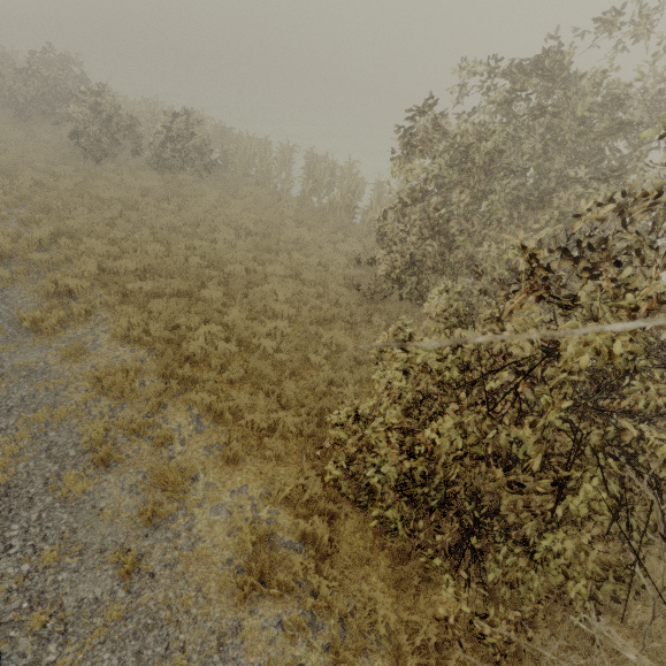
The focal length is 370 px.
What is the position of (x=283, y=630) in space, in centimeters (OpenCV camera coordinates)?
(-62, 376, 454)

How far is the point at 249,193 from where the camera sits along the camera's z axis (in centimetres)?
1654

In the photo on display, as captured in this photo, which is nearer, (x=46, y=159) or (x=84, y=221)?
(x=84, y=221)

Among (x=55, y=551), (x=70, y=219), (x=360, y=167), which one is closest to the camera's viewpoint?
(x=55, y=551)

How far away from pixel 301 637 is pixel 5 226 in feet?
45.7

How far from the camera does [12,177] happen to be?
14352mm

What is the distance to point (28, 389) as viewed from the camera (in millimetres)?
6943

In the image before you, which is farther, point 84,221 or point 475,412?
point 84,221

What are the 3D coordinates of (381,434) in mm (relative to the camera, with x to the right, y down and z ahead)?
(544, 1139, 4081)

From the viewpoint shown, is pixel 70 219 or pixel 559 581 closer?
pixel 559 581

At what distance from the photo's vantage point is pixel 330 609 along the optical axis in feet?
15.6

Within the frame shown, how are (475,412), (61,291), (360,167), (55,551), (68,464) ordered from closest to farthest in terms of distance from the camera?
(475,412) → (55,551) → (68,464) → (61,291) → (360,167)

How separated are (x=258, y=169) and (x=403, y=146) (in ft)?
39.8

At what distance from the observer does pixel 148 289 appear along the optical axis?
9.57 meters

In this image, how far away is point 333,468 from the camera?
5.25 metres

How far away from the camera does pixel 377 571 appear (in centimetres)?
530

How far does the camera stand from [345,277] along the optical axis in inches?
484

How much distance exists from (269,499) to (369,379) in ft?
11.9

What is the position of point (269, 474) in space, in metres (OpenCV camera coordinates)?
(-1.03, 2.31, 5.94)

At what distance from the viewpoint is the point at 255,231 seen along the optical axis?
1349 centimetres
